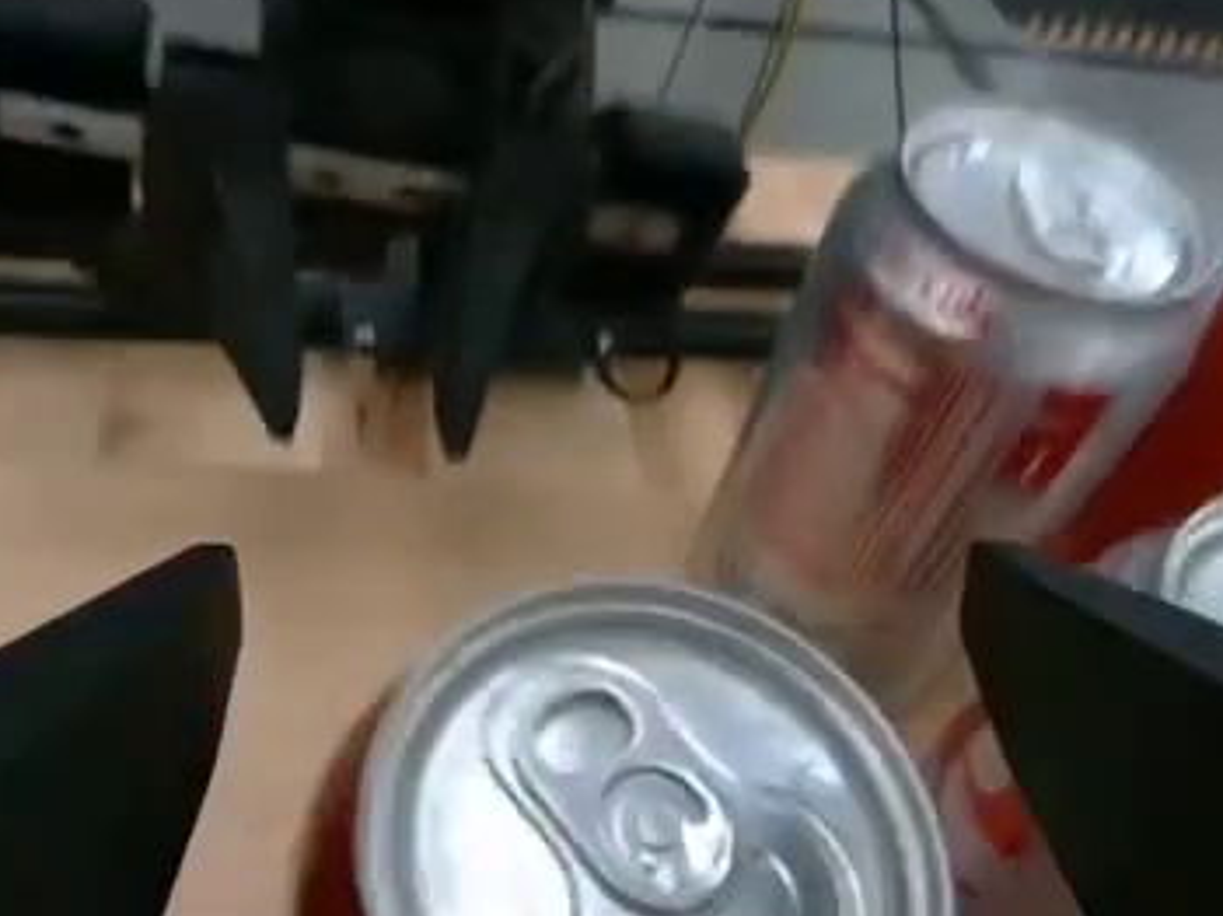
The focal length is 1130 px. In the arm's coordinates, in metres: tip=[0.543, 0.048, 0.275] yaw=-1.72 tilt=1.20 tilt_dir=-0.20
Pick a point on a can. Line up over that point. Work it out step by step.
Can: at (648, 798)
Spot straight below the gripper: (557, 770)
Error right in the image ≈ 0.010 m
Error up in the image ≈ -0.002 m
Image right, in the arm's axes = (cos(yaw), sin(yaw)) = (cos(-1.72), sin(-1.72)) = (-0.149, -0.989)
Image up, in the arm's axes = (-sin(yaw), cos(yaw)) = (0.989, -0.149)
Move = error right * image right + error up * image up = 0.010 * (-0.149, -0.989) + (-0.002) * (0.989, -0.149) = (-0.003, -0.010) m
Target = tip + move = (0.543, 0.048) + (-0.003, -0.010) = (0.540, 0.038) m
Length of the move = sqrt((-0.003)^2 + (-0.010)^2) = 0.010 m
Lined up already (within 0.02 m)? 0.010 < 0.02, so yes
